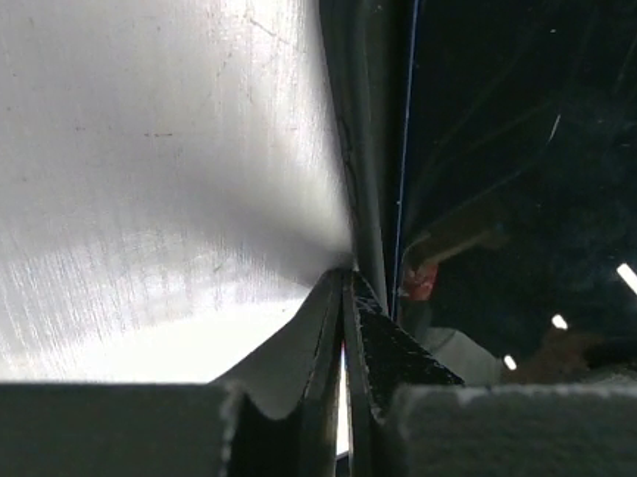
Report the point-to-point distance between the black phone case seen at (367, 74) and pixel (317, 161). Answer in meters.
0.021

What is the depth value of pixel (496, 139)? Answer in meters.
0.112

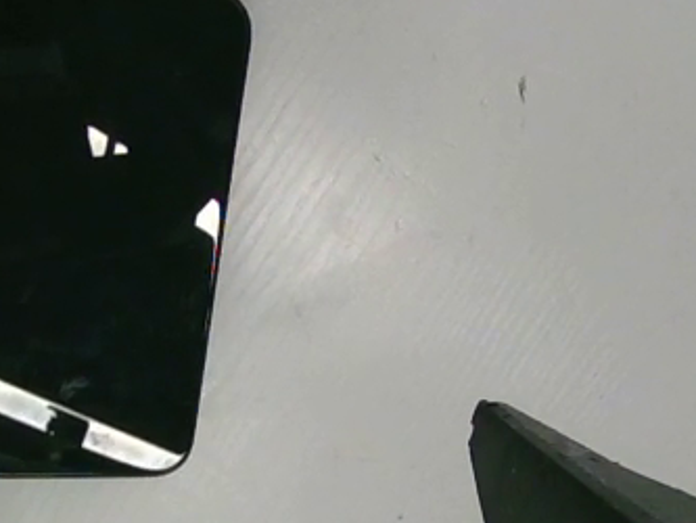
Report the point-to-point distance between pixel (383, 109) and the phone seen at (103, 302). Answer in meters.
0.100

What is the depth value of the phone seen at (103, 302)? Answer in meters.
0.229

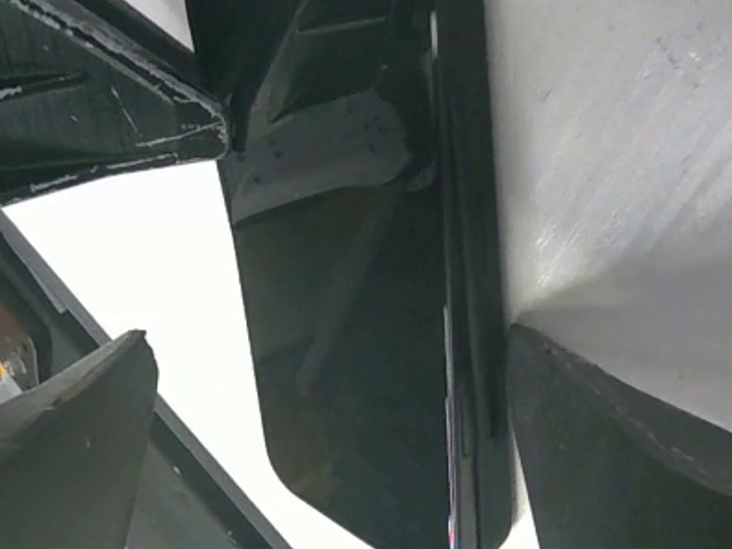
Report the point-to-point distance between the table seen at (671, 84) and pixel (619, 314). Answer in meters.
0.043

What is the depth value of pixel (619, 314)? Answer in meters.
0.133

